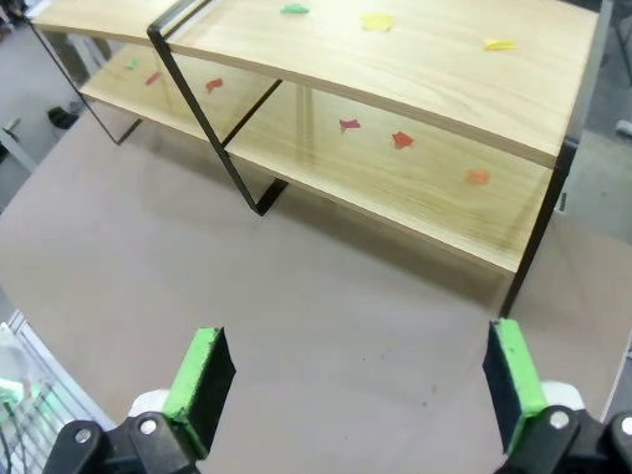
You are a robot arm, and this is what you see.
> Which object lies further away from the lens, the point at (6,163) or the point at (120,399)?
The point at (6,163)
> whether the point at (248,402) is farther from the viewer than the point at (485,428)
Yes
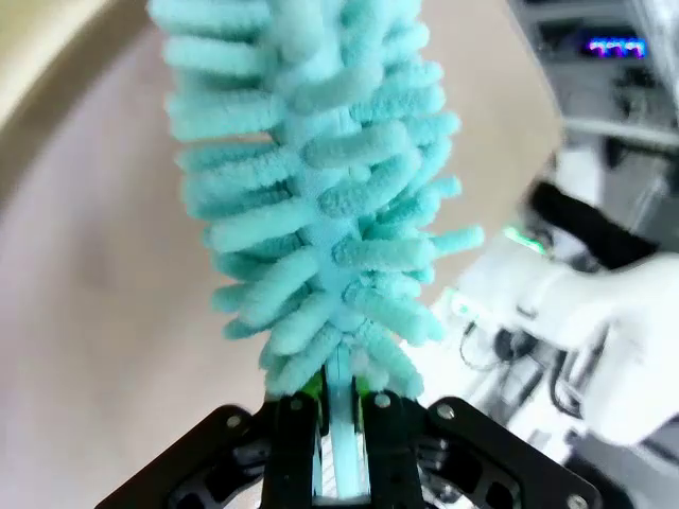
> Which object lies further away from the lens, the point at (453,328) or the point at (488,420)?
The point at (453,328)
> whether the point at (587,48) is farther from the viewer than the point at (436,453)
Yes
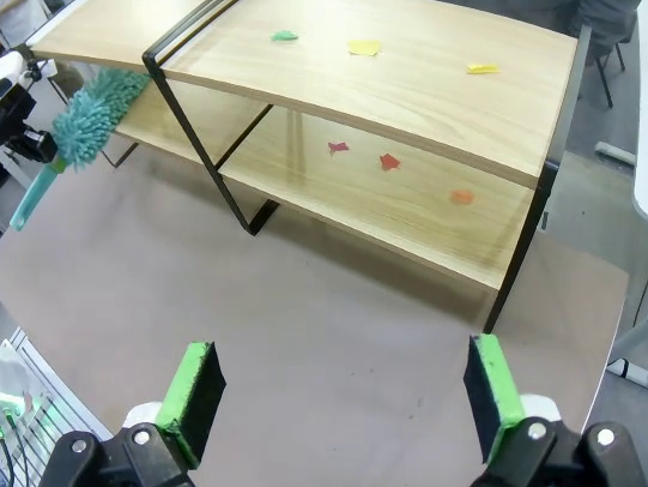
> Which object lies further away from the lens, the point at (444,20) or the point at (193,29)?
The point at (193,29)
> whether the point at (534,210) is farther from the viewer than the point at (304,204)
No
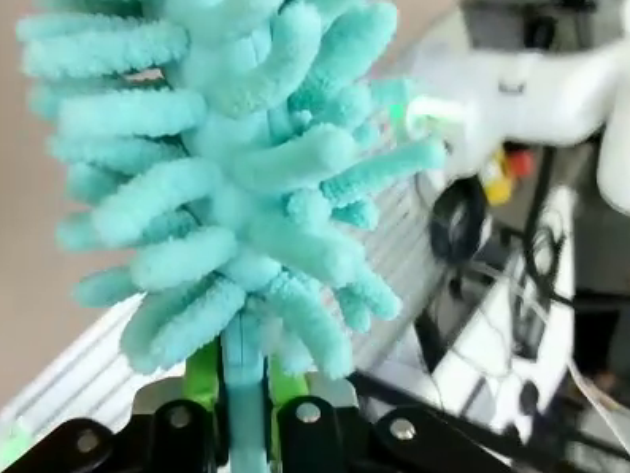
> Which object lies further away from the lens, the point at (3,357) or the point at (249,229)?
The point at (3,357)
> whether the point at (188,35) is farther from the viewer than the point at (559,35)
No
